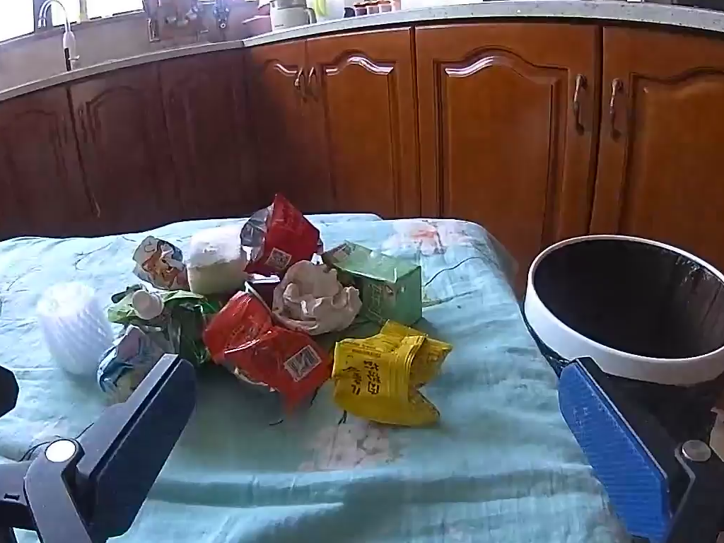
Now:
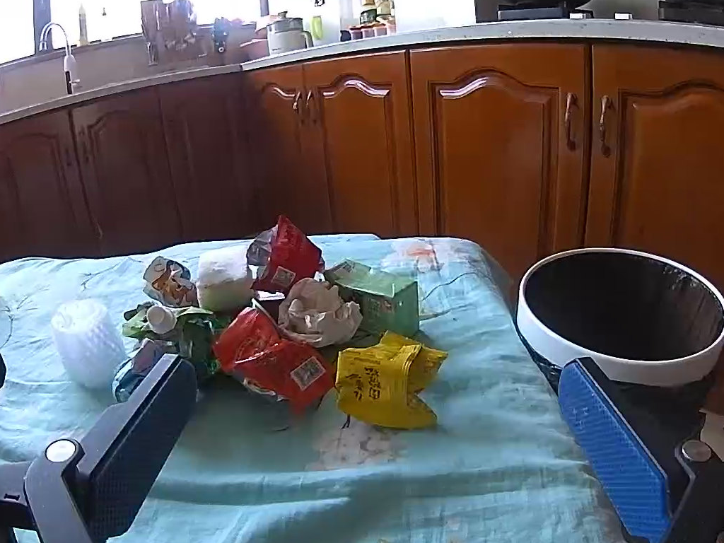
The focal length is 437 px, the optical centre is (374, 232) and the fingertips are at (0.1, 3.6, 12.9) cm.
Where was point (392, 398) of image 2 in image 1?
[393, 393]
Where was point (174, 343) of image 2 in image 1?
[163, 329]
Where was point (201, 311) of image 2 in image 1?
[191, 295]
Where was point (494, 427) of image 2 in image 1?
[501, 426]
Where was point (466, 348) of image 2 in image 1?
[472, 339]
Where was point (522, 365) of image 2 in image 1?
[530, 358]
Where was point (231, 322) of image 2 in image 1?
[222, 307]
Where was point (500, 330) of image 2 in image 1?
[507, 320]
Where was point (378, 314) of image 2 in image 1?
[379, 300]
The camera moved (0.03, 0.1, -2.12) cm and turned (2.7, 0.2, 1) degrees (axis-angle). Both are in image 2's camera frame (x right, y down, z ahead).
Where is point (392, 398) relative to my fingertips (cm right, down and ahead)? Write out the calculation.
Same point in image 1: (393, 393)
Lens distortion: small
With the camera's turn undone = (393, 393) rotated by (-2.7, -0.2, -1) degrees = (395, 416)
Parallax in y = 416 - 398 = 18 px
Pixels from centre = 416 - 232 = 184 px
Depth = (focal length * move down - pixels from centre * move ahead) / parallax = (437 * 0.1 - 184 * (-2.12)) / 18 = (43.7 - (-390.08)) / 18 = 433.78 / 18 = 24.1 cm
Right of the camera ~ 1.0 cm
Down from the camera ~ 9.7 cm
From the fingertips = (right, down, depth) - fingertips = (1.0, 9.7, 24.1) - (0.1, 3.6, 12.9) = (0.9, 6.1, 11.2) cm
If I closed now, would that point be between the fingertips? no
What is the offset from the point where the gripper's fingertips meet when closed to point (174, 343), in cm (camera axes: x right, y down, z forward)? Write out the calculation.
Same point in image 1: (163, 329)
Lens distortion: too large to triangulate
Estimated depth ~ 27.7 cm
Right of the camera ~ -14.1 cm
Down from the camera ~ 7.8 cm
From the fingertips = (right, down, depth) - fingertips = (-14.1, 7.8, 27.7) - (0.1, 3.6, 12.9) = (-14.2, 4.2, 14.8) cm
If I closed now, would that point be between the fingertips? no
